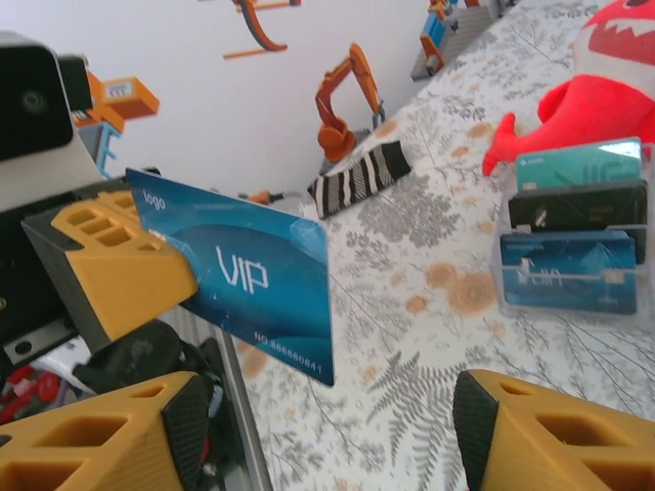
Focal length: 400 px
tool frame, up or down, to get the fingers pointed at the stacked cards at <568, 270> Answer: It's down in the gripper's frame.
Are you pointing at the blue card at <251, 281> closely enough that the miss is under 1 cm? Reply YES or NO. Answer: NO
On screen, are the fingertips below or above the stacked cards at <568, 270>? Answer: In the image, the fingertips are below the stacked cards at <568, 270>.
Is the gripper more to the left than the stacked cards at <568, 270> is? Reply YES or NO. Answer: YES
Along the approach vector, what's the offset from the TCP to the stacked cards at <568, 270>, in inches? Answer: Around 7.4 in to go.
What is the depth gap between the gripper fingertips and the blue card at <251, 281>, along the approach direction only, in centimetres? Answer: Estimated 3.2 cm.
